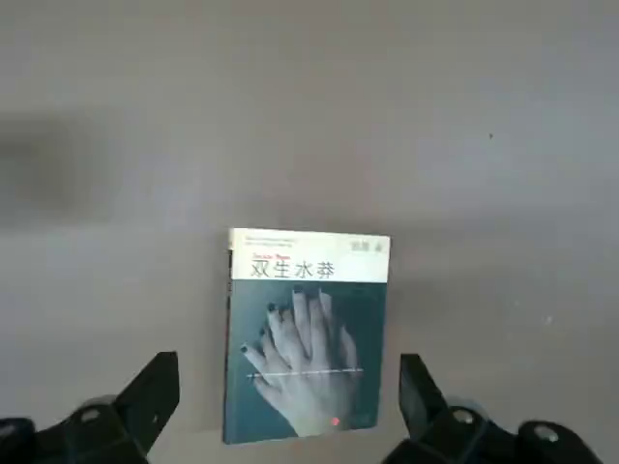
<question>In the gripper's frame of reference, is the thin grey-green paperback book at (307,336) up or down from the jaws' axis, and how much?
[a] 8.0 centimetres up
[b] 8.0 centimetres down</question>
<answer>b</answer>
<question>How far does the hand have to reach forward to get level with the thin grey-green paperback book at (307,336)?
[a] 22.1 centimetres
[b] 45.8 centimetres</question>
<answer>a</answer>
